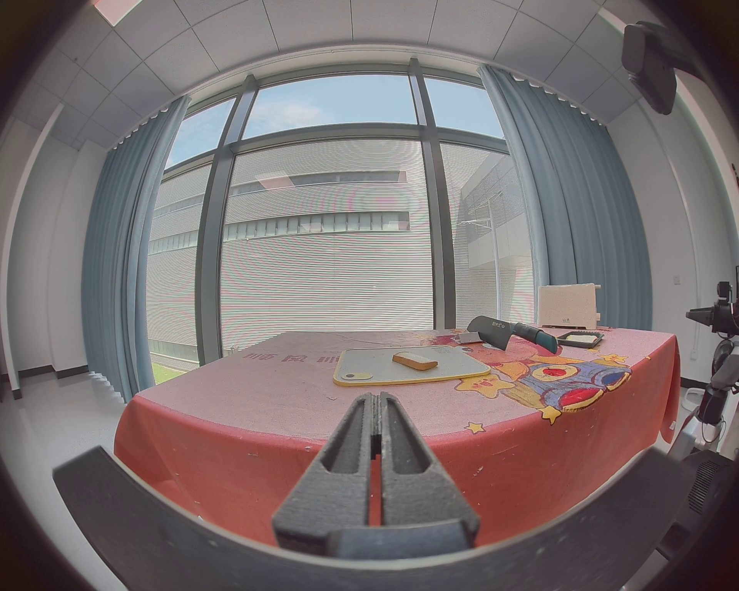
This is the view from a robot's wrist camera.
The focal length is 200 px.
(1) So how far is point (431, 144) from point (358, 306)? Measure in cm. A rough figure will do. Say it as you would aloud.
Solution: One hundred ten centimetres
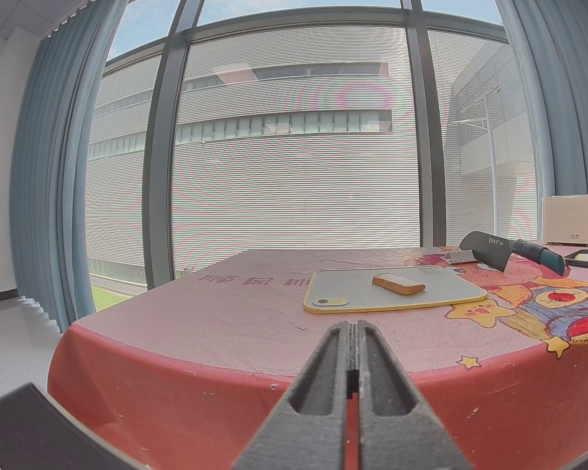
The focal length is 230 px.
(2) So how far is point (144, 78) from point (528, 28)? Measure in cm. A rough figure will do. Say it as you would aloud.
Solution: Two hundred forty centimetres
